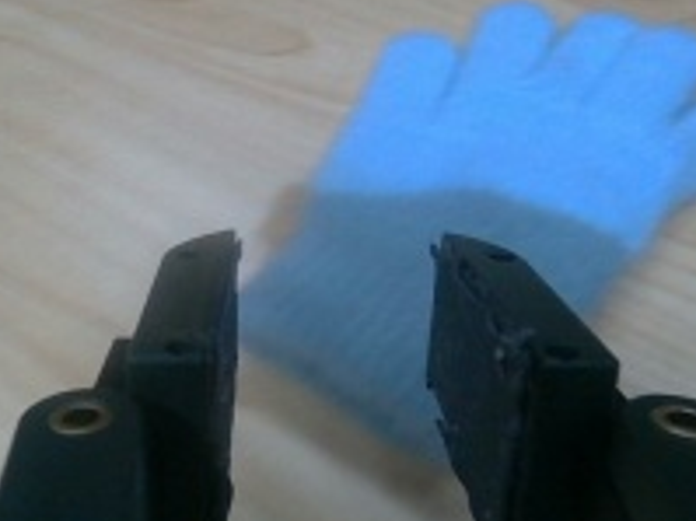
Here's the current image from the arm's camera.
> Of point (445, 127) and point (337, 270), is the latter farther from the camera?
no
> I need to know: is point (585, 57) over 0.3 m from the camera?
no
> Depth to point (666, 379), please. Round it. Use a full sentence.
From where the picture was taken, point (666, 379) is about 0.16 m away.
